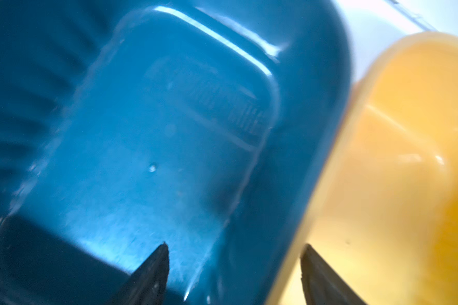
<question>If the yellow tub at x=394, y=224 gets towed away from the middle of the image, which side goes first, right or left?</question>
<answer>right</answer>
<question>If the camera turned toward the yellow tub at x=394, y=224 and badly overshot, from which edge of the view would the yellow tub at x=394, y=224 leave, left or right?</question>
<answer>left</answer>
